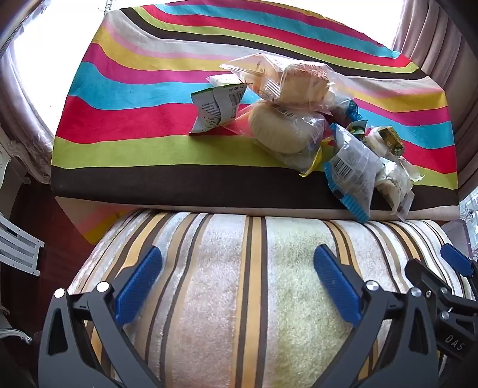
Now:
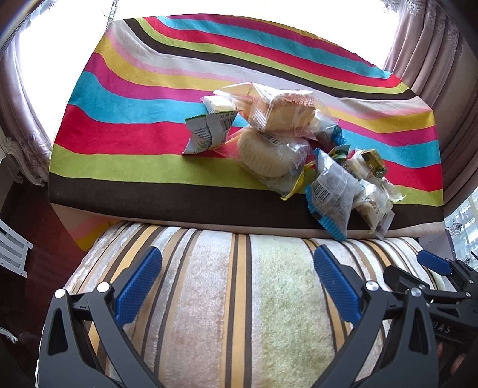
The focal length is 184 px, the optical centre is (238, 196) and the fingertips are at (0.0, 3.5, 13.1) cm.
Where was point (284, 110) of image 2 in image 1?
[297, 80]
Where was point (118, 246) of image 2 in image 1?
[124, 237]
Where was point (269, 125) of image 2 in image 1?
[283, 96]
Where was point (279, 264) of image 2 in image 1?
[297, 251]
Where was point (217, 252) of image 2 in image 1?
[229, 239]
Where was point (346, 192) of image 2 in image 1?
[368, 168]
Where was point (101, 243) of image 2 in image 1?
[108, 235]
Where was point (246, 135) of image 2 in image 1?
[258, 110]
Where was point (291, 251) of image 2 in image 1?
[311, 234]
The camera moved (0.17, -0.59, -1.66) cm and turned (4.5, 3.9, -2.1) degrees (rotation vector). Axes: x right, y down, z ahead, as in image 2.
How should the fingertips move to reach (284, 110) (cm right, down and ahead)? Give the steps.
Same point in image 1: (297, 80)
Lens distortion: too large to triangulate
Estimated depth ≈ 16.1 cm
Right of the camera ≈ 4.4 cm
Down from the camera ≈ -8.3 cm
From the fingertips = (right, down, depth) − fingertips = (4.4, -8.3, 16.1) − (0.0, 3.5, 13.1) = (4.4, -11.8, 3.0) cm
If I closed now, would that point be between the fingertips? no
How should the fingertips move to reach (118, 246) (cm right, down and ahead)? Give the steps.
Same point in image 1: (124, 237)
Lens distortion: too large to triangulate
Estimated depth ≈ 13.7 cm
Right of the camera ≈ -10.9 cm
Down from the camera ≈ 4.6 cm
From the fingertips = (right, down, depth) − fingertips = (-10.9, 4.6, 13.7) − (0.0, 3.5, 13.1) = (-10.9, 1.1, 0.6) cm
If I closed now, would that point be between the fingertips? no
